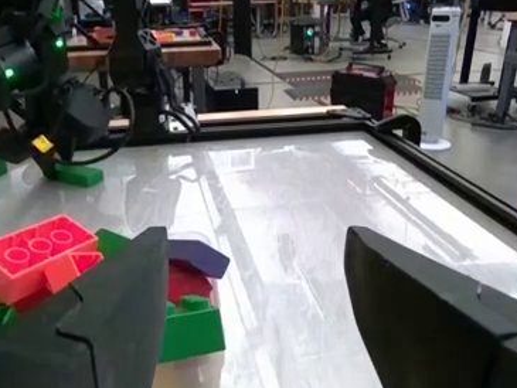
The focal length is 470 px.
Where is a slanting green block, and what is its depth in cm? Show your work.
Location: (78, 174)
Edges: (54, 176), (102, 176)
Size in the image = 102 - 54 = 48 px
True size ≈ 6.7 cm
Depth = focal length · true size / size in the image = 470 · 6.7 / 48 = 65.6 cm
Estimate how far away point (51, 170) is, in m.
0.62
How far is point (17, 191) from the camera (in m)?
0.60
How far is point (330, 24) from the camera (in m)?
4.54
